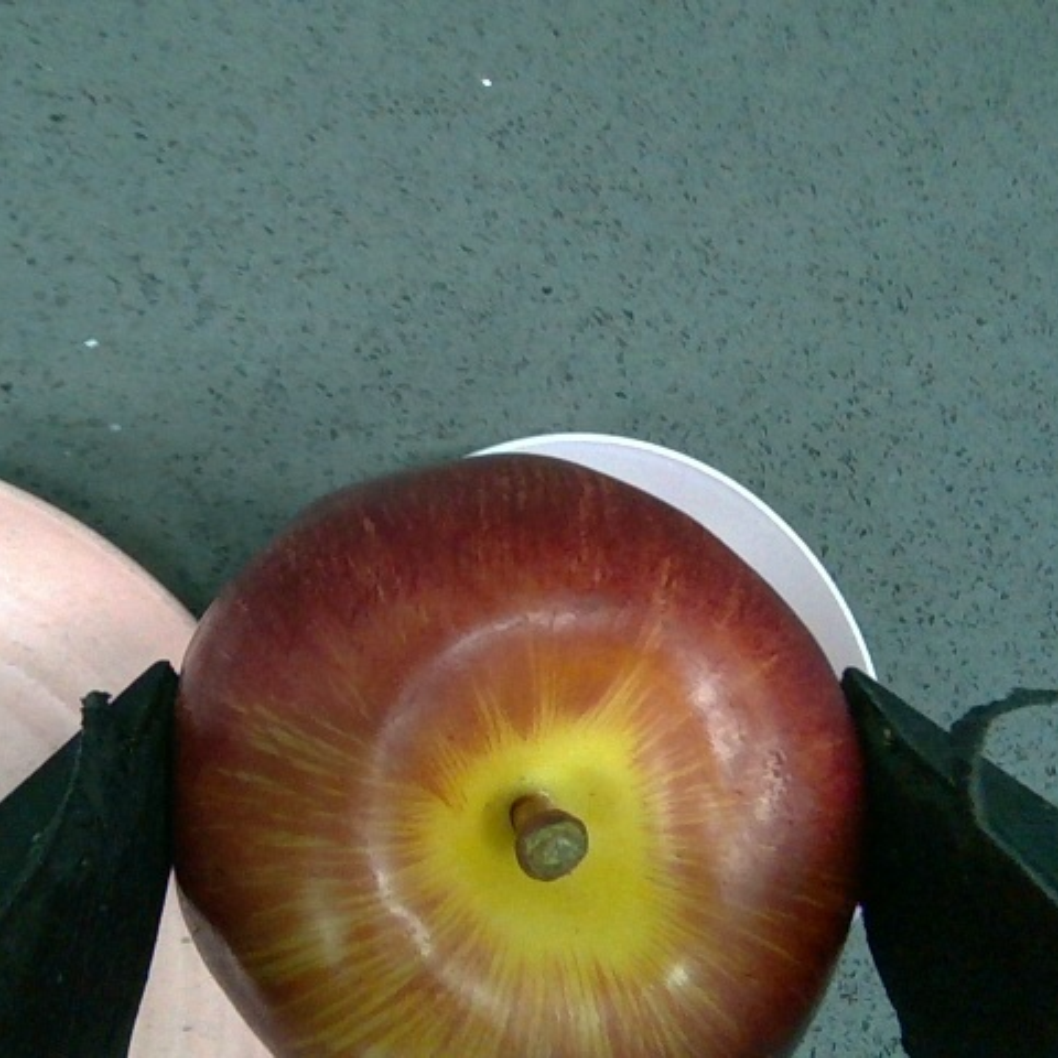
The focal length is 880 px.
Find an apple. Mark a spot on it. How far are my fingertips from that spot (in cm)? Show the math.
Where the fingertips would meet: at (508, 702), depth ≈ 10.2 cm
Apple: at (521, 765), depth ≈ 8.1 cm
Forward = object depth - fingertip depth = 8.1 - 10.2 = -2.1 cm
Right of the fingertips ≈ -0.1 cm
Down from the fingertips ≈ 0.2 cm
Straight-line distance = √(forward² + right² + down²) = √((-2.1)² + (-0.1)² + 0.2²) = 2.1 cm
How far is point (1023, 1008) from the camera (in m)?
0.067
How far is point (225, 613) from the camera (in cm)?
9.0
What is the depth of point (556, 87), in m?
0.275
